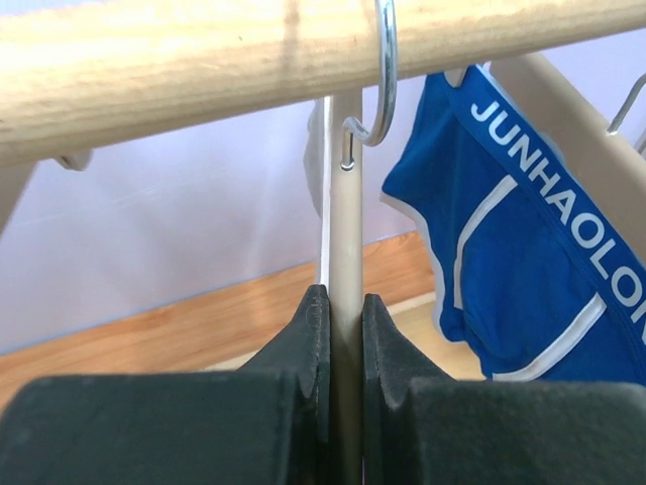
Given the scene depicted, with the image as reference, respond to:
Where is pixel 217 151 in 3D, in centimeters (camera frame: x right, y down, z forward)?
(-11.8, -10.3, 50.1)

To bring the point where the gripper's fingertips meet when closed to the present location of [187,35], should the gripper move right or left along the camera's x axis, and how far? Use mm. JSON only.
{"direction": "left", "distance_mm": 37}

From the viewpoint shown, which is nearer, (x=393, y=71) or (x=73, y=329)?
(x=393, y=71)

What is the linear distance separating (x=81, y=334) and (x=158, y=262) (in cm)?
18.6

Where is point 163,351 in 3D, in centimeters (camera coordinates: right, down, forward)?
(-23.2, 15.9, 65.1)

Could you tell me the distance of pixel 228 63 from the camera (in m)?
0.091

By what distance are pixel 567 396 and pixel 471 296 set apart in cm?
29.7

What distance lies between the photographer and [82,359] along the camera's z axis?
2.129 feet

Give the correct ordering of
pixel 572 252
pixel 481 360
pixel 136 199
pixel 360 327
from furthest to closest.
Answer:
pixel 136 199 → pixel 481 360 → pixel 572 252 → pixel 360 327

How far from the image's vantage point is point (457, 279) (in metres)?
0.347

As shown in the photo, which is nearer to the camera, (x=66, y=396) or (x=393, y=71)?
(x=66, y=396)

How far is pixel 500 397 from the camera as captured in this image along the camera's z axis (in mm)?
33

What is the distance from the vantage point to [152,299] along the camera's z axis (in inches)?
26.48

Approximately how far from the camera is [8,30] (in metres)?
0.084

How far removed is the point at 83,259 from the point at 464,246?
47.5 cm

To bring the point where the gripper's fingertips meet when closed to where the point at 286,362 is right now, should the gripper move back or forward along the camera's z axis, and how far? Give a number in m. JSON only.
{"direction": "back", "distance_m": 0.062}

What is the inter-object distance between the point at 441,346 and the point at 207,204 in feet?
1.254

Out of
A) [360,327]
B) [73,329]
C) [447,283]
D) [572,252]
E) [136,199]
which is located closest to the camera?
[360,327]

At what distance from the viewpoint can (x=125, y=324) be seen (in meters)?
0.679

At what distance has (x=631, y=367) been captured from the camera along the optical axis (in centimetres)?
18.2

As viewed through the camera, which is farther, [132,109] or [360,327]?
[360,327]

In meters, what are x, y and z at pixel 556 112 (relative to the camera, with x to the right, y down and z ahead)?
(0.112, -0.062, 0.200)

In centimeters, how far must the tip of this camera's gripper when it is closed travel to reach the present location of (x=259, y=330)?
53.6

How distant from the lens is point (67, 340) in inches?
26.33

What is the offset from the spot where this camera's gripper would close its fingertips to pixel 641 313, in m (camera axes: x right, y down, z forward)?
(0.132, 0.012, 0.035)

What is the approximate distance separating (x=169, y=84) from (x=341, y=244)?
61 mm
